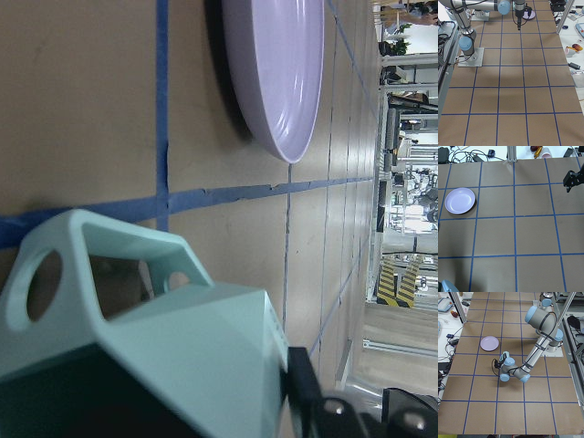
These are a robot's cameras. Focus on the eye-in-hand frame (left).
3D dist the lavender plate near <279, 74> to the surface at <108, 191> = 234 mm
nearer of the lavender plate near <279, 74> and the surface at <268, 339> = the surface at <268, 339>
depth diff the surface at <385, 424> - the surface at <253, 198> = -217 mm
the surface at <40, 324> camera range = 104 mm
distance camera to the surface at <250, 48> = 220 mm
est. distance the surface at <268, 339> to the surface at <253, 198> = 179 mm
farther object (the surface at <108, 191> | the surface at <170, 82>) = the surface at <170, 82>
